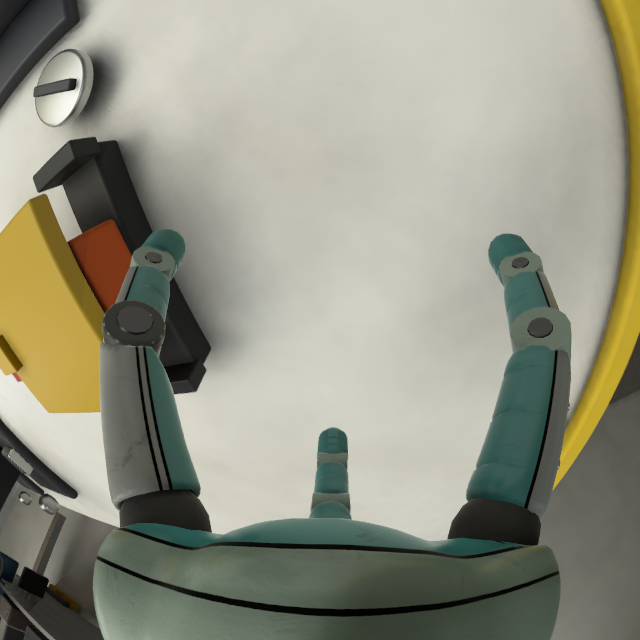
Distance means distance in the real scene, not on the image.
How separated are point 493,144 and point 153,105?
0.854 ft

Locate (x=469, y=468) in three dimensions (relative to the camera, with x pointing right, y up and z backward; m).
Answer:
(0.244, -0.243, -0.410)

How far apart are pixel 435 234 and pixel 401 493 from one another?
1.459 ft

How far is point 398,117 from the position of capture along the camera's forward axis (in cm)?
17.2

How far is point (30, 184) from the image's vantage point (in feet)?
0.62

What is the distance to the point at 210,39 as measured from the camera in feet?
0.46

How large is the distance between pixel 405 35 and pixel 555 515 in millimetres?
2207

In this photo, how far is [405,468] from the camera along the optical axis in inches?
15.92

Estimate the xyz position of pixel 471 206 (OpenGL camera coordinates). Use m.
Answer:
(0.117, 0.088, -0.202)

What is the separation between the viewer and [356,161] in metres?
0.19

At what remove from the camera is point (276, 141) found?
0.19 meters

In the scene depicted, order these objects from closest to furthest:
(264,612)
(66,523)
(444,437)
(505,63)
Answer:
(264,612) → (505,63) → (444,437) → (66,523)

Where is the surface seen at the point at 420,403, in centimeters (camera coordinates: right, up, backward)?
(11.4, -9.5, -32.1)

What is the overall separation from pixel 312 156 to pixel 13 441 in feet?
3.77

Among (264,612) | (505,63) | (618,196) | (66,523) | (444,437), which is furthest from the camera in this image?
(66,523)

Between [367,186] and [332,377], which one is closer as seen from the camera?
[367,186]

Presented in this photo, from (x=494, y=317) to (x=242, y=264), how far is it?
0.23 metres

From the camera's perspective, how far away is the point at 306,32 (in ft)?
0.46

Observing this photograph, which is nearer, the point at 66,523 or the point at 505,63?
the point at 505,63

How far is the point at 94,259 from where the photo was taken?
0.523ft

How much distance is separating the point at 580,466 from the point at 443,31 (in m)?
2.37

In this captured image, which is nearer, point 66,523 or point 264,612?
point 264,612

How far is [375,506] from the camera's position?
0.49 metres
